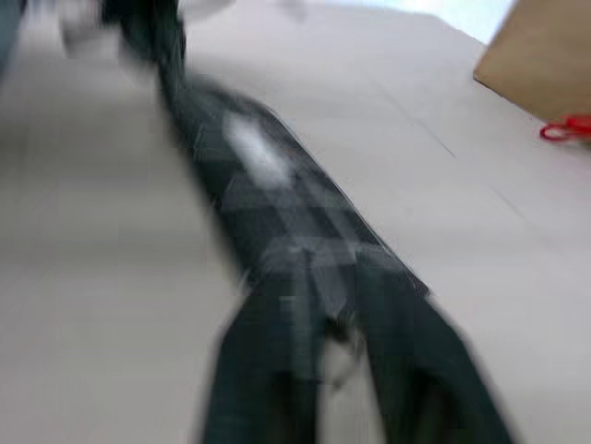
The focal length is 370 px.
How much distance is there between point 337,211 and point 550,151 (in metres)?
0.339

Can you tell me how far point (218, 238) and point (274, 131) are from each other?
12.5 centimetres

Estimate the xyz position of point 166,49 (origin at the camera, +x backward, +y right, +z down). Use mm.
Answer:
(-244, -85, -116)

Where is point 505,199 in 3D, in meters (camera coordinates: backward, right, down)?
(-0.309, 0.182, -0.019)

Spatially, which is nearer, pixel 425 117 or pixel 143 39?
pixel 143 39

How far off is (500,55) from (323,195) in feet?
1.497

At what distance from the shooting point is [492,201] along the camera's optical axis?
30.2 centimetres

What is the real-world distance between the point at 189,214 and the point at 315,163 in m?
0.112

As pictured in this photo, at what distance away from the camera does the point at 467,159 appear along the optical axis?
351mm

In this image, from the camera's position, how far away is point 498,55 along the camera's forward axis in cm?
51.4

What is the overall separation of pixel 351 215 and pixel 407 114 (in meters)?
0.237

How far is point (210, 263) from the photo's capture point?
199 mm

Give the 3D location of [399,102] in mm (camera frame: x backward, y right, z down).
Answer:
(-424, 125, -139)

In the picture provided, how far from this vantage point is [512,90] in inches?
19.62

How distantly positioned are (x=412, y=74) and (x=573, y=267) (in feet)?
1.148

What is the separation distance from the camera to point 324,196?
21.9 cm

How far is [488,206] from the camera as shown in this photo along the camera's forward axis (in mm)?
295

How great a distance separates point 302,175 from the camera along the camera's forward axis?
0.232 m

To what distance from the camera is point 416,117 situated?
0.399m
